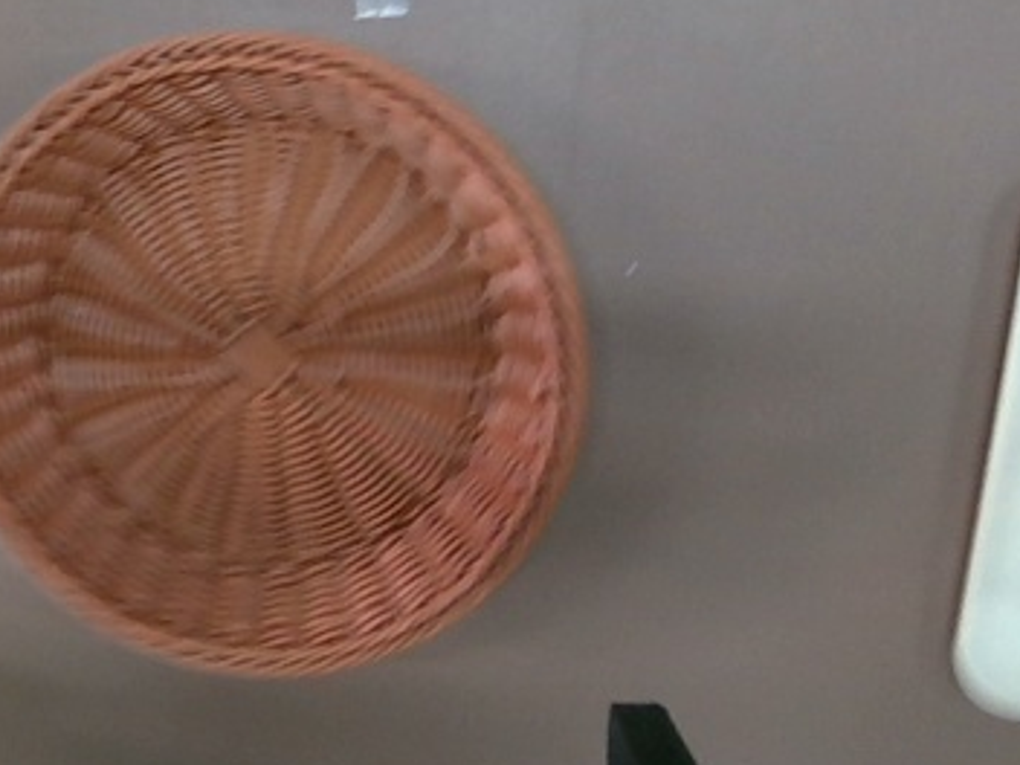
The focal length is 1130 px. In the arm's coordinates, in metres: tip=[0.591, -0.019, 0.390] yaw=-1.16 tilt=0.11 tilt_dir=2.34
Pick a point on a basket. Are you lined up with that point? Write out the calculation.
Basket: at (262, 354)
Going straight down, the gripper lands at: (403, 263)
Error right in the image ≈ -0.067 m
Error up in the image ≈ -0.045 m
Image right, in the arm's axes = (cos(yaw), sin(yaw)) = (cos(-1.16), sin(-1.16)) = (0.399, -0.917)
Image up, in the arm's axes = (-sin(yaw), cos(yaw)) = (0.917, 0.399)
Move = error right * image right + error up * image up = -0.067 * (0.399, -0.917) + (-0.045) * (0.917, 0.399) = (-0.068, 0.043) m
New position = tip + move = (0.591, -0.019) + (-0.068, 0.043) = (0.523, 0.024) m
Length of the move = sqrt((-0.068)^2 + 0.043^2) = 0.080 m
Lined up (within 0.02 m)? 0.080 >= 0.02, so no
